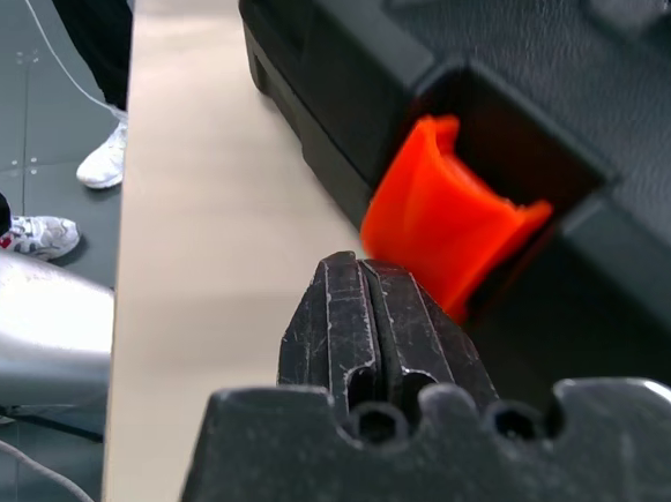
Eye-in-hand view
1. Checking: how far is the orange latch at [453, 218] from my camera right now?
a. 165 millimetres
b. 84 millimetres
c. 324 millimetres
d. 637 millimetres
b
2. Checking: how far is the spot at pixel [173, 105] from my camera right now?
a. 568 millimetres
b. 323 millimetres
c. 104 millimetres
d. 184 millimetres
d
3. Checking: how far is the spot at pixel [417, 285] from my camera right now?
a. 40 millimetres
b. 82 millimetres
b
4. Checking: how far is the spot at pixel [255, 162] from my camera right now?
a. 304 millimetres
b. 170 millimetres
b
